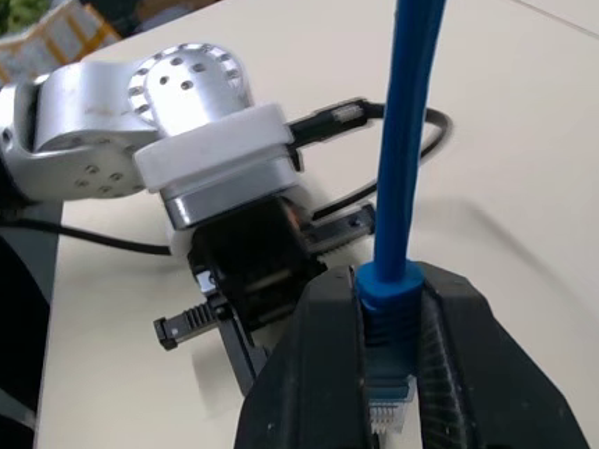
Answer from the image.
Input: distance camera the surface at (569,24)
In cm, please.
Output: 38.5 centimeters
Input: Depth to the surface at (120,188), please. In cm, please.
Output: 28.8 centimeters
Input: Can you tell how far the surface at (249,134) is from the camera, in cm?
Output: 19.4 centimeters
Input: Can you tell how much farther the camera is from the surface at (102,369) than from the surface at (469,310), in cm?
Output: 20.6 centimeters
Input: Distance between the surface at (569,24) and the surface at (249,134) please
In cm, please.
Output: 30.6 centimeters
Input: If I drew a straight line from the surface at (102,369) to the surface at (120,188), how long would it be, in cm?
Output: 9.3 centimeters
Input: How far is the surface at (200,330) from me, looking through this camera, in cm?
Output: 23.7 centimeters
